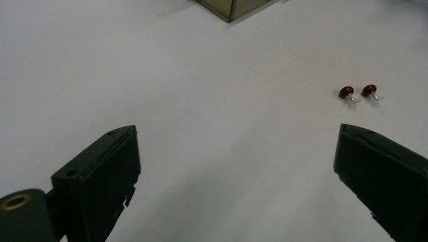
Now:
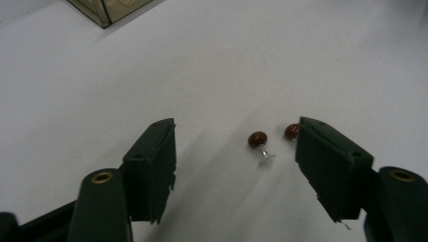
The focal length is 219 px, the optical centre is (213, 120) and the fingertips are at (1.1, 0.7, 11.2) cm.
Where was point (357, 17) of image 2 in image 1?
[403, 29]
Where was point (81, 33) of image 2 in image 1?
[213, 25]
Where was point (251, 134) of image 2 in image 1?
[343, 87]
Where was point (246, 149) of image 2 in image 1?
[339, 97]
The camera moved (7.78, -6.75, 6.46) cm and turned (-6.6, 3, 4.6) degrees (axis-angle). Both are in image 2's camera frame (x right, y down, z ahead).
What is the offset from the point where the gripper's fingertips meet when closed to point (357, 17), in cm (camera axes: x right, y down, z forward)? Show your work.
Match in image 1: (403, 29)
Lens distortion: small
Without the rotation = (403, 29) rotated by (6.6, -3, -4.6) degrees = (385, -13)
Shift in y = -13 - 17 = -30 px
Pixels from centre = -13 - 120 = -133 px
Depth = (focal length · move down - pixels from centre · move ahead) / shift = (219 · (-6.75) - (-133) · 6.46) / (-30) = (-1478.25 - (-859.18)) / (-30) = -619.07 / (-30) = 20.6 cm
Right of the camera ≈ 13.7 cm
Down from the camera ≈ -9.9 cm
From the fingertips = (right, down, depth) - fingertips = (13.7, -9.9, 20.6) - (1.1, 0.7, 11.2) = (12.6, -10.6, 9.4) cm
Between the fingers? no
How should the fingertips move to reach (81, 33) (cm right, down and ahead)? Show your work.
Match in image 1: (213, 25)
Lens distortion: small
Without the rotation = (213, 25) rotated by (6.6, -3, -4.6) degrees = (192, -6)
Shift in x = 192 - 81 = 111 px
Pixels from centre = 192 - 213 = -21 px
Depth = (focal length · move right - pixels from centre · move ahead) / shift = (219 · 7.78 - (-21) · 6.46) / 111 = (1703.82 - (-135.66)) / 111 = 1839.48 / 111 = 16.6 cm
Right of the camera = (x - centre x) · depth / focal length = (81 - 213) · 16.6 / 219 = -10.0 cm
Down from the camera = (y - centre y) · depth / focal length = (33 - 120) · 16.6 / 219 = -6.6 cm
From the fingertips = (right, down, depth) - fingertips = (-10.0, -6.6, 16.6) - (1.1, 0.7, 11.2) = (-11.1, -7.3, 5.4) cm
Between the fingers? no
